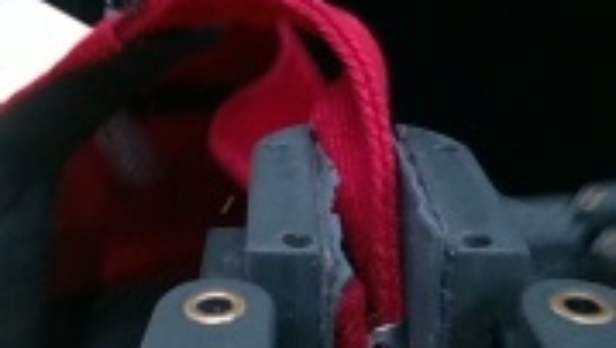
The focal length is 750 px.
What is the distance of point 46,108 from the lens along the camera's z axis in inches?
6.27

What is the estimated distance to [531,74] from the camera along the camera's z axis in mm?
997

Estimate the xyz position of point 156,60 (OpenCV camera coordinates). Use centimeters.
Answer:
(-3.4, -2.5, 16.3)

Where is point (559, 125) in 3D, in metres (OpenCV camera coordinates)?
(0.332, -0.065, 1.002)

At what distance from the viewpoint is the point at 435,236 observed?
0.083m

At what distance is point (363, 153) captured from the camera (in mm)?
109

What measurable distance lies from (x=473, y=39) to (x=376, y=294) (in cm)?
97.6

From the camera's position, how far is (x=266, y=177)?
0.315 feet

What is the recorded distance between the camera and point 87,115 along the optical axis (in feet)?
0.538

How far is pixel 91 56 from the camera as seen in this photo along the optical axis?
160mm

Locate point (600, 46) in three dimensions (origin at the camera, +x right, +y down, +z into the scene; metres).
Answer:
(0.363, -0.159, 0.937)

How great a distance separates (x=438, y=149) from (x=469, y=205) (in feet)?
0.066

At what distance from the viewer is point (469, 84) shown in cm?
105.3

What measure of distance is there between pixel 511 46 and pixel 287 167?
37.61 inches

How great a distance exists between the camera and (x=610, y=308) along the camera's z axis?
0.073 metres
